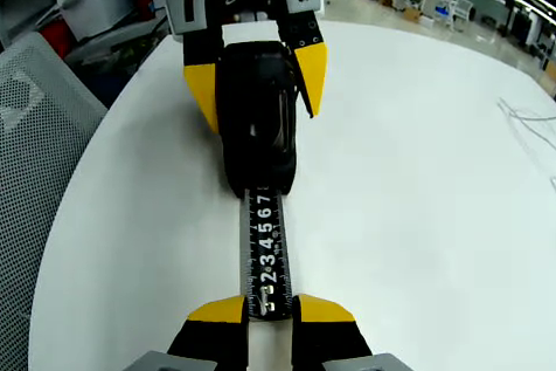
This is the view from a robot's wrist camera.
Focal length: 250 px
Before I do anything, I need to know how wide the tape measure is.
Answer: 23 mm.
